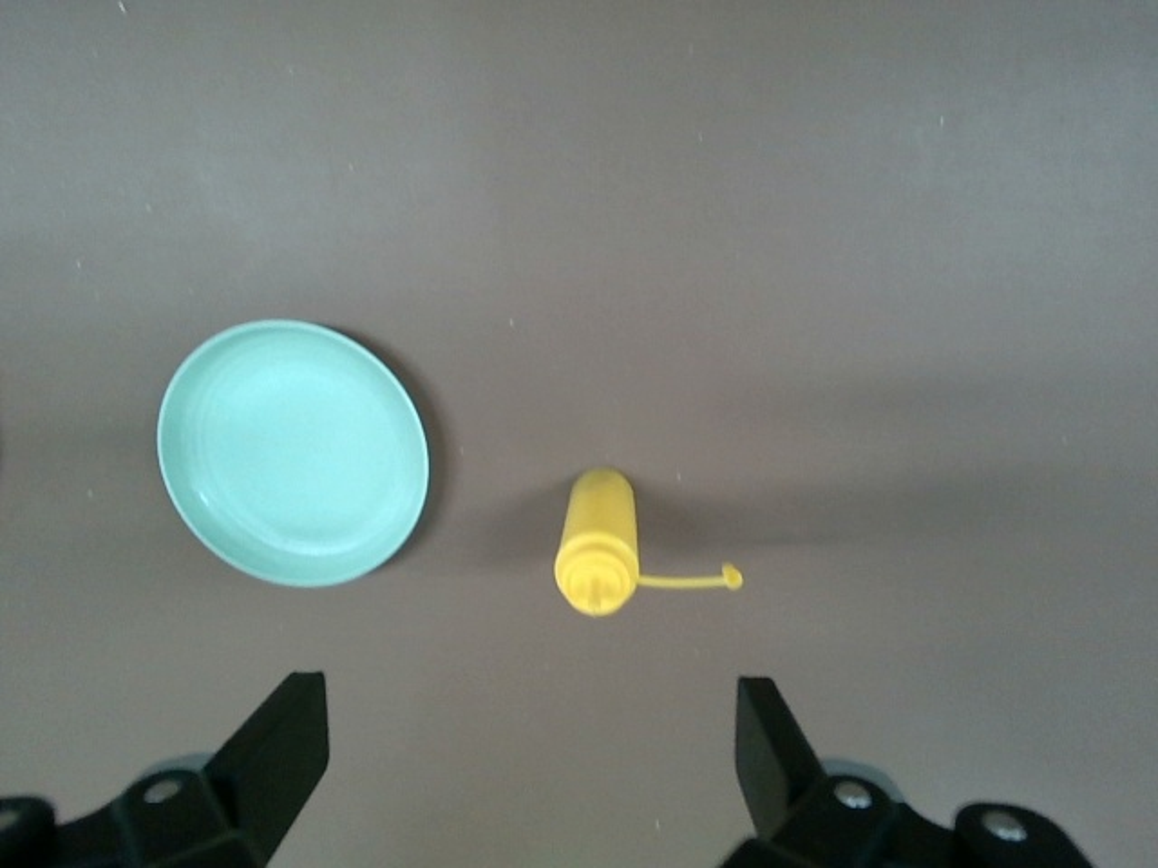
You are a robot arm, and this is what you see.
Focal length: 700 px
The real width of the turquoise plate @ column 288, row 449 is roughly 7.9 inches.
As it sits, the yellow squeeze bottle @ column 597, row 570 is 6.0 inches tall.
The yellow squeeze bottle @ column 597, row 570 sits 15.0 inches from the camera.
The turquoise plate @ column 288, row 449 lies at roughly 20.6 inches from the camera.
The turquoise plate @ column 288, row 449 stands 0.9 inches high.
